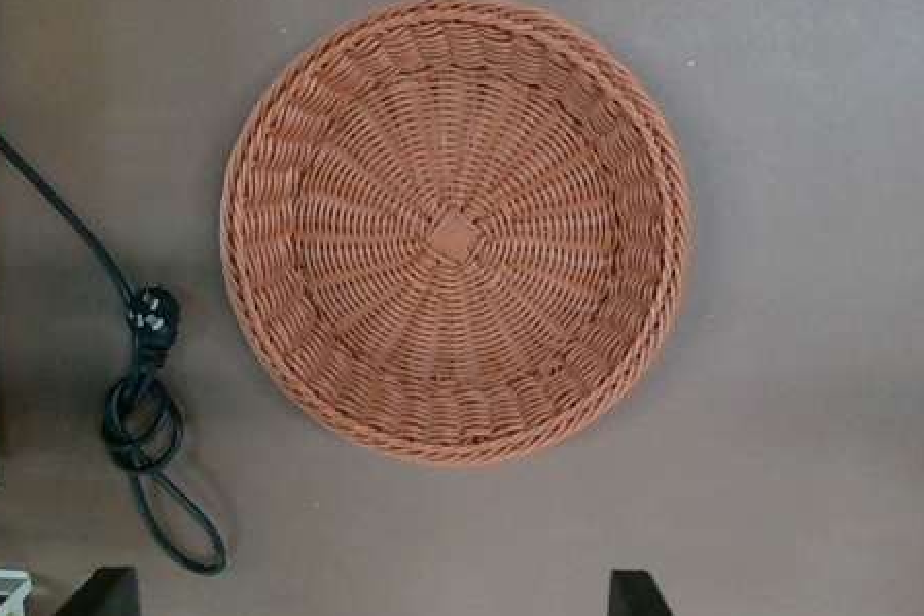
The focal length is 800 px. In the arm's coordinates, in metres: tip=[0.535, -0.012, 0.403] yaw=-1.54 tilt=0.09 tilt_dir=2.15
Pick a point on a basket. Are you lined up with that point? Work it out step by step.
Basket: at (455, 233)
Where the gripper would land: (460, 282)
Offset right in the image ≈ -0.004 m
Offset up in the image ≈ 0.033 m
Image right, in the arm's axes = (cos(yaw), sin(yaw)) = (cos(-1.54), sin(-1.54)) = (0.031, -1.000)
Image up, in the arm's axes = (-sin(yaw), cos(yaw)) = (1.000, 0.031)
Move = offset right · image right + offset up · image up = -0.004 · (0.031, -1.000) + 0.033 · (1.000, 0.031) = (0.033, 0.005) m
New position = tip + move = (0.535, -0.012) + (0.033, 0.005) = (0.568, -0.007) m
Distance to move = √(0.033² + 0.005²) = 0.033 m
Lined up (within 0.02 m)? 0.033 ≥ 0.02, so no
